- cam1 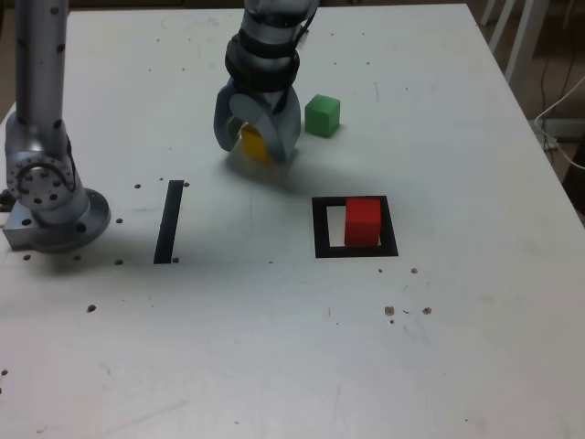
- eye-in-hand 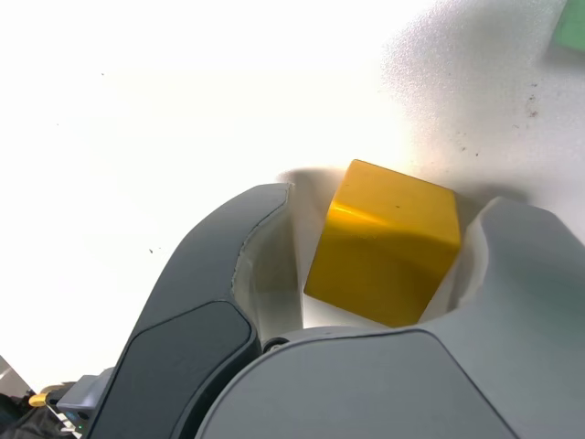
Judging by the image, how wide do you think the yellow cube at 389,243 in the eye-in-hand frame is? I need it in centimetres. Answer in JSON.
{"answer_cm": 3.9}
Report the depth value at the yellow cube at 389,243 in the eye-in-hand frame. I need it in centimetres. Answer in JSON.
{"answer_cm": 10.7}
